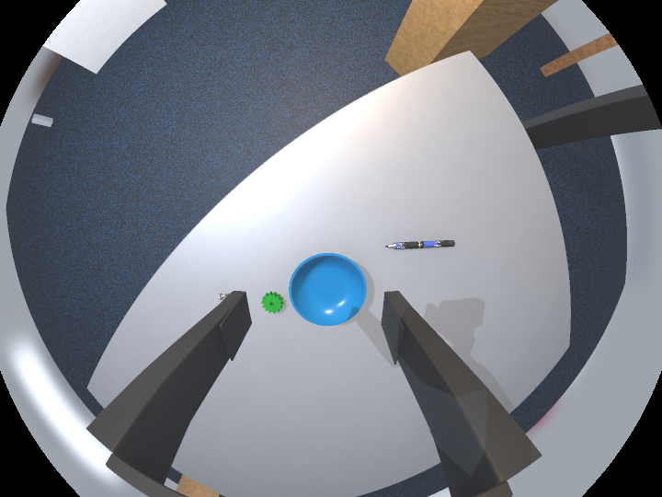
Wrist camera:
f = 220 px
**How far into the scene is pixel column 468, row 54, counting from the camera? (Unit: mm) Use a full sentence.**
Seen from the camera, pixel column 468, row 54 lies at a depth of 239 millimeters.

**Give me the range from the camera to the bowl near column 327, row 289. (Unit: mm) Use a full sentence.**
In this image, the depth of the bowl near column 327, row 289 is roughly 285 millimeters.

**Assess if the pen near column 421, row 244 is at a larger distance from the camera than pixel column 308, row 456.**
No

